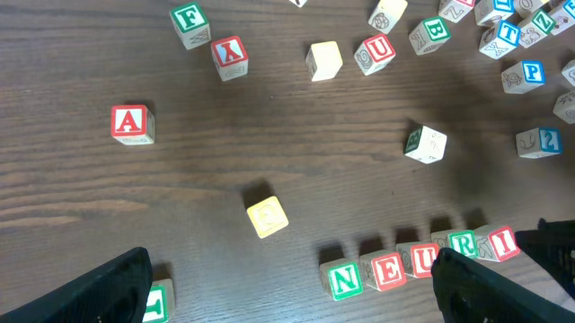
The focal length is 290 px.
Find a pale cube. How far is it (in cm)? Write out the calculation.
Location: (540, 144)
Opposite edges: (536, 128), (541, 157)
Span in pixels = sqrt((541 - 536)^2 + (157 - 128)^2) = 29 px
Physical span ≈ 3.6 cm
Depth = focal length * physical span / span in pixels = 290 * 3.6 / 29 = 36.0 cm
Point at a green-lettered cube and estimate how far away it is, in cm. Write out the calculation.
Location: (190, 21)
Opposite edges: (176, 31), (207, 19)
Span in pixels = sqrt((207 - 176)^2 + (31 - 19)^2) = 33 px
Physical span ≈ 3.4 cm
Depth = focal length * physical span / span in pixels = 290 * 3.4 / 33 = 29.9 cm
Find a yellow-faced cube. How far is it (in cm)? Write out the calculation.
Location: (266, 213)
Opposite edges: (260, 202), (275, 231)
Span in pixels = sqrt((275 - 260)^2 + (231 - 202)^2) = 33 px
Physical span ≈ 3.0 cm
Depth = focal length * physical span / span in pixels = 290 * 3.0 / 33 = 26.4 cm
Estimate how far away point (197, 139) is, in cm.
30.4
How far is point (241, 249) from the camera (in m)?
0.289
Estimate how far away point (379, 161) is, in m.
0.333
